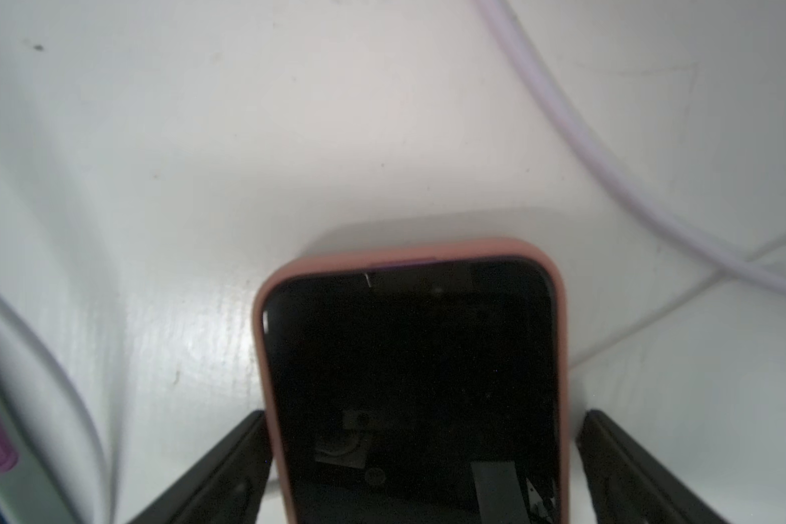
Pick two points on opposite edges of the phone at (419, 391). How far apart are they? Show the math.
Real size: about 7.6 cm
Opposite edges: (264, 396), (566, 388)
Size in pixels = sqrt((566 - 264)^2 + (396 - 388)^2) = 302 px
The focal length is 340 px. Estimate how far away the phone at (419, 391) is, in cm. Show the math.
Depth = focal length * real size / size in pixels = 340 * 7.6 / 302 = 8.6 cm
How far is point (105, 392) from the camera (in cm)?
9.4
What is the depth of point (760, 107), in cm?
8.5
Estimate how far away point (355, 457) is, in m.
0.088
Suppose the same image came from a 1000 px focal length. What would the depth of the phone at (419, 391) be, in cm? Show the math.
Depth = focal length * real size / size in pixels = 1000 * 7.6 / 302 = 25.2 cm
